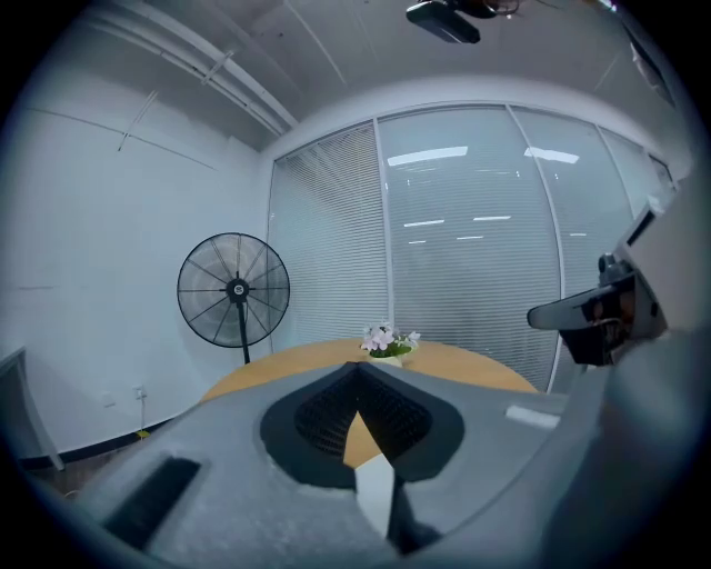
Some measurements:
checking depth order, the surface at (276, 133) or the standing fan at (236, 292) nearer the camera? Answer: standing fan at (236, 292)
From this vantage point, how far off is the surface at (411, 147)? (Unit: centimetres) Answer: 97.5
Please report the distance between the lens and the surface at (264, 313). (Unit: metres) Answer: 1.126
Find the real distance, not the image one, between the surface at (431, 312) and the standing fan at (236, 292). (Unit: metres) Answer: 1.277
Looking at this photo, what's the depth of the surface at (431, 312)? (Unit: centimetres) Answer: 93.8
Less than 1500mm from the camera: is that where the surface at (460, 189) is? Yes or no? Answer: yes
